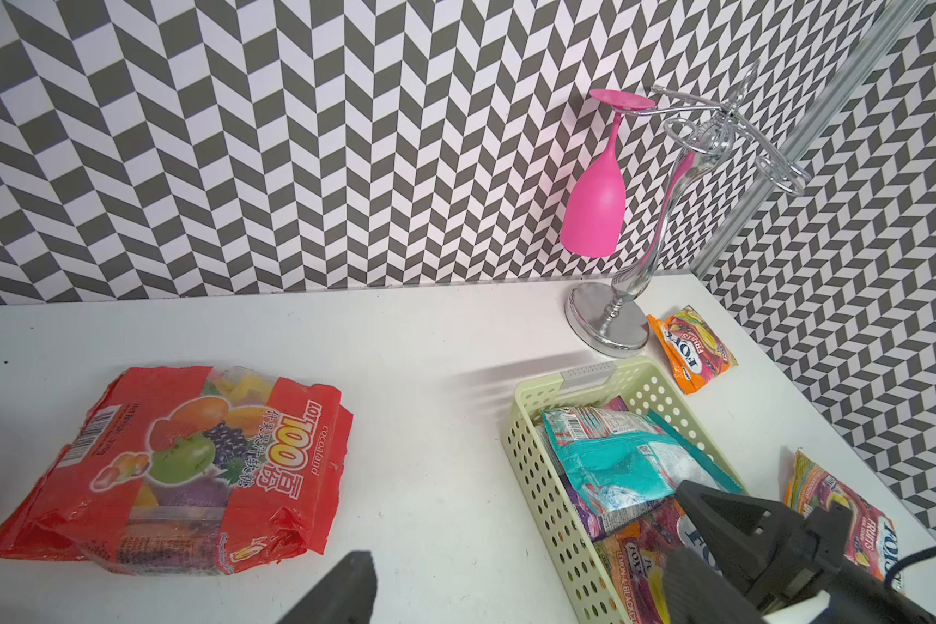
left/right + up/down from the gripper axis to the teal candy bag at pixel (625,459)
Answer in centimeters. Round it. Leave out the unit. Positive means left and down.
(-12, 17)

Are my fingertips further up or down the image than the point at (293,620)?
up

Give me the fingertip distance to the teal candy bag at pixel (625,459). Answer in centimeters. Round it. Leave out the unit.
30

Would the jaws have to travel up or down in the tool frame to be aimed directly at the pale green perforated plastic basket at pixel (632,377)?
down

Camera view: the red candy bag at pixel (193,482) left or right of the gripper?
left

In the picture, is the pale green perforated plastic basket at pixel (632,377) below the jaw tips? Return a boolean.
false

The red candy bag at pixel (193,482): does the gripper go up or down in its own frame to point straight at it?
down

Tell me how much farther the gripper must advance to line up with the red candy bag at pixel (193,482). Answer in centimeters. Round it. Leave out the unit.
13

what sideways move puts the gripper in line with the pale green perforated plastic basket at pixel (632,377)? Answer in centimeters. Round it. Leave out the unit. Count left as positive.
-18

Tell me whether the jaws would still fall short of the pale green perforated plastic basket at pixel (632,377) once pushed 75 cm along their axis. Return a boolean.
false

